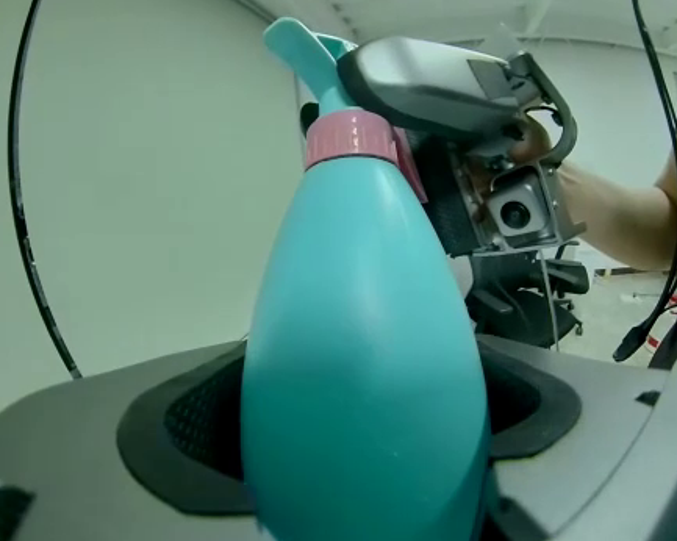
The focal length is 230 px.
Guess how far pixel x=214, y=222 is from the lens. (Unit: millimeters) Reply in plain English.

Pixel x=214, y=222 appears at a camera distance of 1203 millimeters.

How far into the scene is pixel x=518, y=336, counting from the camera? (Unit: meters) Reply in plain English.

Pixel x=518, y=336 appears at a camera distance of 1.034 meters.

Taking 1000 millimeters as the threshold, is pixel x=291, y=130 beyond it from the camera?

Yep

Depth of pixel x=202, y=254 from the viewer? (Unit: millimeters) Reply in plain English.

Pixel x=202, y=254 sits 1160 millimeters from the camera.

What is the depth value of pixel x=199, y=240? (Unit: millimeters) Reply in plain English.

Along the camera's viewing axis, pixel x=199, y=240 is 1129 millimeters out.

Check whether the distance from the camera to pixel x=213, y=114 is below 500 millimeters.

Nope

